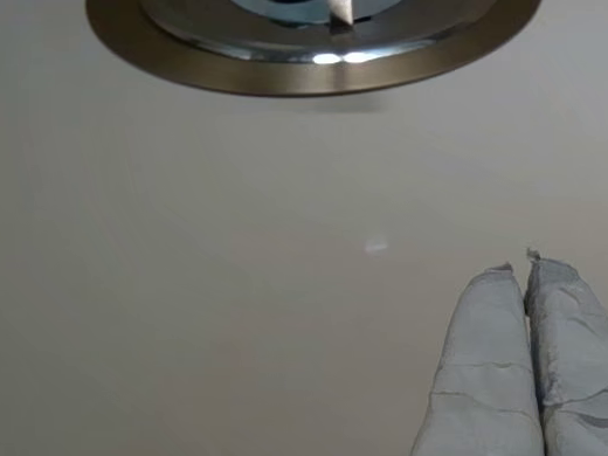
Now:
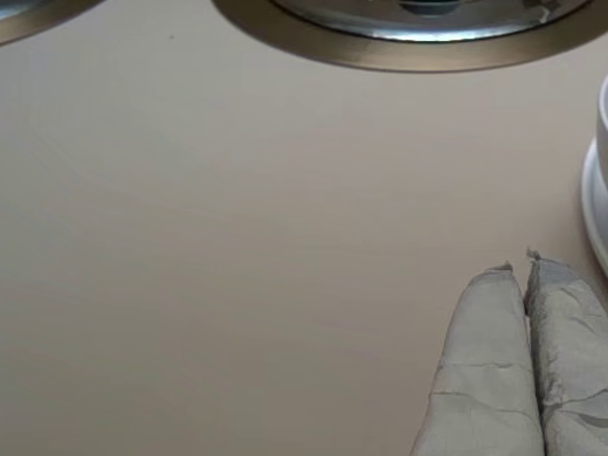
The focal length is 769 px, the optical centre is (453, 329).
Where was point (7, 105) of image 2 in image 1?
[510, 129]
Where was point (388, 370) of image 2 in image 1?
out of view
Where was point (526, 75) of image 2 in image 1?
out of view
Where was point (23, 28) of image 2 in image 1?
[471, 48]
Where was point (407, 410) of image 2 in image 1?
out of view
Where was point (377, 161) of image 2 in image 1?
out of view
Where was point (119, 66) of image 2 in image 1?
[595, 87]
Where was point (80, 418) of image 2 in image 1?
out of view
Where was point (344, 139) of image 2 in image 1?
out of view
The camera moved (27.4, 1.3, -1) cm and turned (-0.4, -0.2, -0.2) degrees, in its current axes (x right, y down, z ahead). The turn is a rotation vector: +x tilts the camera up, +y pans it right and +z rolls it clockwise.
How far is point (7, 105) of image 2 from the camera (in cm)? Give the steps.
Same point in image 1: (510, 129)
Lens distortion: small
With the camera's turn undone = (510, 129) rotated by (0.4, 0.2, 0.2) degrees = (514, 123)
Parallax in x = 514 - 7 = 507 px
Pixels from centre = 514 - 453 = 61 px
Depth = (focal length × move right - pixels from centre × move ahead) / parallax = (769 × 27.4 - 61 × (-1)) / 507 = (21070.6 - (-61)) / 507 = 21131.6 / 507 = 41.7 cm
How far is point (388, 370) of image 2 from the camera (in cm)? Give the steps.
Same point in image 1: out of view, so can't triangulate
Depth ≈ 29.7 cm
